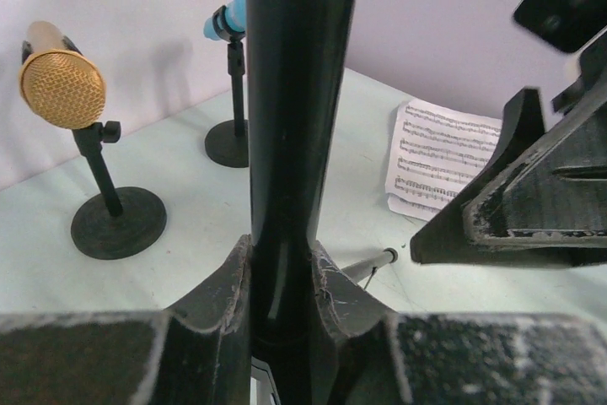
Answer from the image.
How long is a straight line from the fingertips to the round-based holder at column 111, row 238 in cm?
34.9 cm
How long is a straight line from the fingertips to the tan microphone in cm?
17.9 cm
